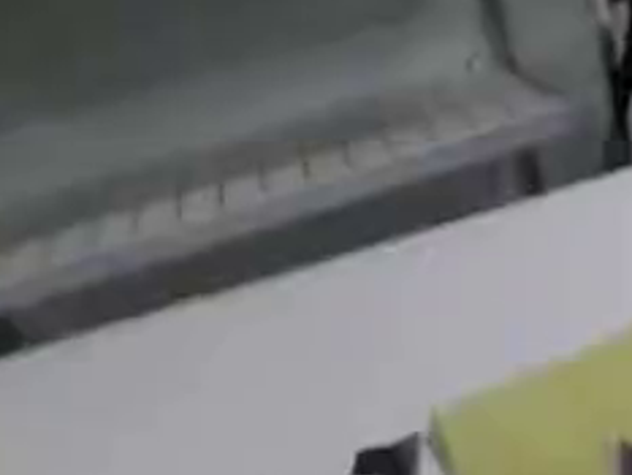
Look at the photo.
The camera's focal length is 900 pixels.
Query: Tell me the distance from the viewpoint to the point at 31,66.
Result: 1.44 m
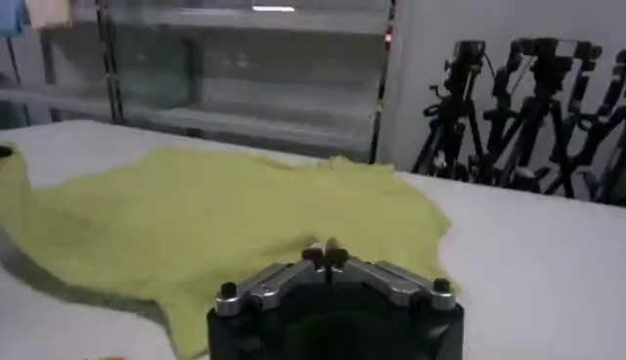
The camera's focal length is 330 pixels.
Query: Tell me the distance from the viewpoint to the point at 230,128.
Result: 1.19 m
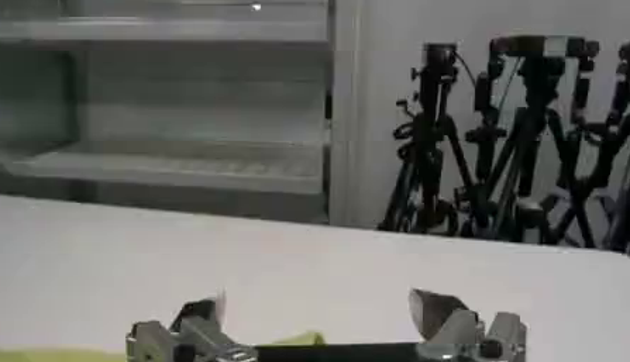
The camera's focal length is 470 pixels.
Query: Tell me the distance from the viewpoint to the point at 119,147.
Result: 1.49 m
